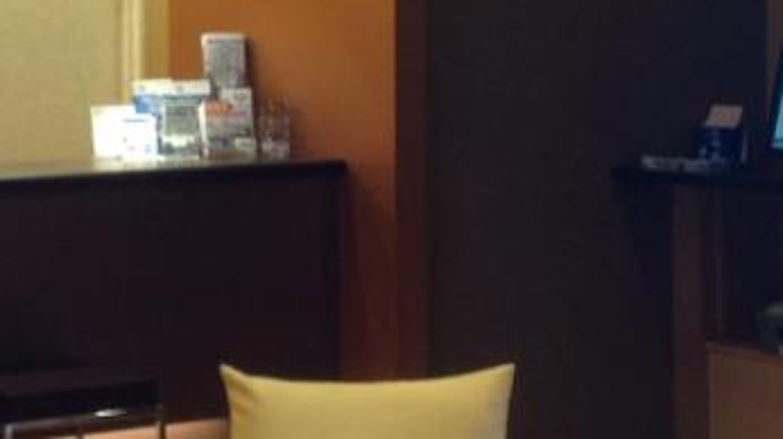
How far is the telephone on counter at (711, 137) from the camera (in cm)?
682.4
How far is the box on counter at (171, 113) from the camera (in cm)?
638.7
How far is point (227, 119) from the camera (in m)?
6.48
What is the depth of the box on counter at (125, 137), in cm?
632.4
